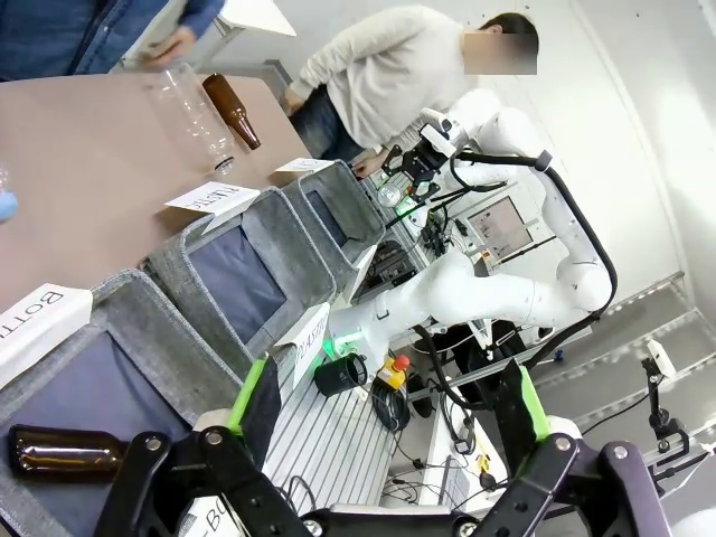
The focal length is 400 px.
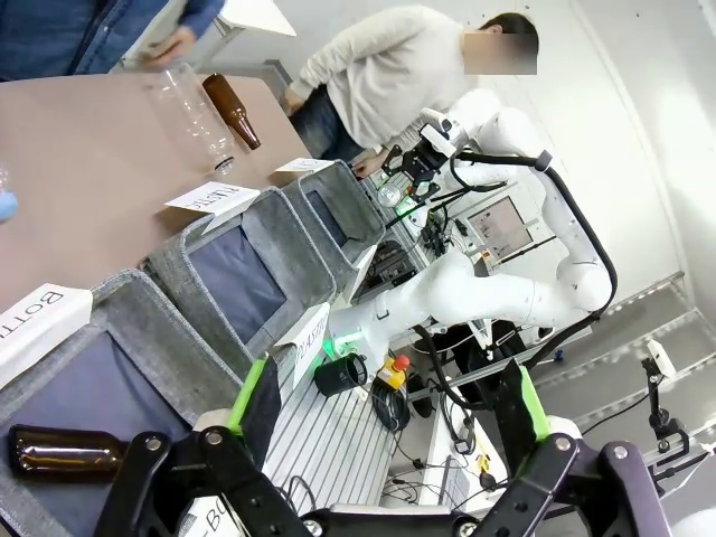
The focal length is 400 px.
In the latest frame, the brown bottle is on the left.
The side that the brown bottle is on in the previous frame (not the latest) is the left.
